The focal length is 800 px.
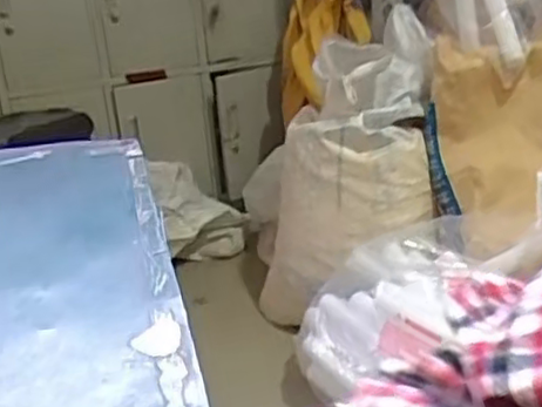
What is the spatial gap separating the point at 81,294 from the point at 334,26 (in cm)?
177.9

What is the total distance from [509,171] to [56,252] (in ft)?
4.10

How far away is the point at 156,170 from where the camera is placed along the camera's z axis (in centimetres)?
224.9

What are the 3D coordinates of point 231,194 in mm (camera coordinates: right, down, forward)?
(-125, -30, 2536)

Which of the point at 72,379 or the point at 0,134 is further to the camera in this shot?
the point at 0,134

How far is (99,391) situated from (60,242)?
0.874 feet

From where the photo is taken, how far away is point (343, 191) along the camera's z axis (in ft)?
5.78

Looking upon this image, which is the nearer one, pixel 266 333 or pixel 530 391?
pixel 530 391

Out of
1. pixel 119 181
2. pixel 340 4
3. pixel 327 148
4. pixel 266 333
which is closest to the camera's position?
pixel 119 181

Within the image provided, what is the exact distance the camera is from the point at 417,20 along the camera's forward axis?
208.5 cm

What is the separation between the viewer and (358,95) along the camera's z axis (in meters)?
1.86

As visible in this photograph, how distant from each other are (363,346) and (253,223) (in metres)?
0.89

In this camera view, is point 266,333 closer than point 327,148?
No

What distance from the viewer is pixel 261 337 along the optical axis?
211.3cm

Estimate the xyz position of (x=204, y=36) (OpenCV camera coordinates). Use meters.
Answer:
(-0.222, -0.558, 2.658)

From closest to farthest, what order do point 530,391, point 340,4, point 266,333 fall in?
point 530,391 → point 266,333 → point 340,4

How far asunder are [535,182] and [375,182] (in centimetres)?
35.0

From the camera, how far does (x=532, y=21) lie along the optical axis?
1.83 m

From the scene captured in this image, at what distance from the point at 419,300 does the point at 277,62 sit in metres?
1.30

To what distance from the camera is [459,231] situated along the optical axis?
5.533 ft

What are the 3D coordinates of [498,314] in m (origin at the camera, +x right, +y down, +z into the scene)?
(0.106, 0.052, 0.373)

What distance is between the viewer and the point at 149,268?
0.71m

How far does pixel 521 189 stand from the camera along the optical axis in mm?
1744
